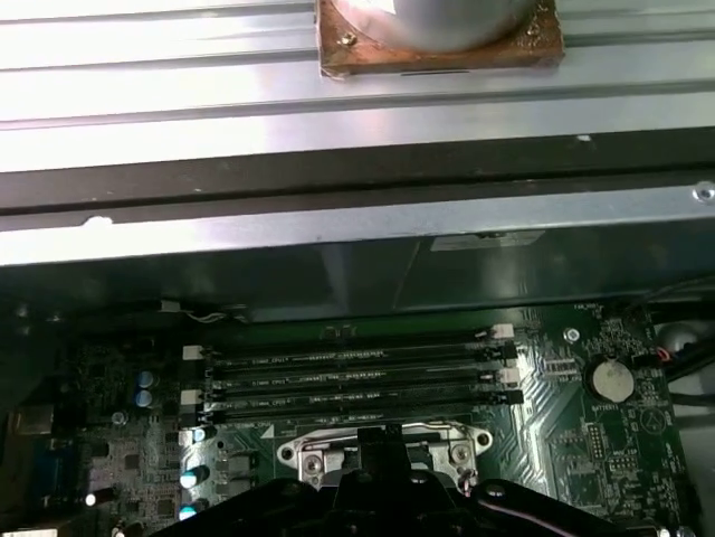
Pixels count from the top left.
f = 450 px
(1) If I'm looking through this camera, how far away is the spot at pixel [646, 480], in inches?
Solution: Roughly 8.2 inches.
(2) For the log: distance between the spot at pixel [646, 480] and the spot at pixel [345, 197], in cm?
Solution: Roughly 21.8 centimetres.
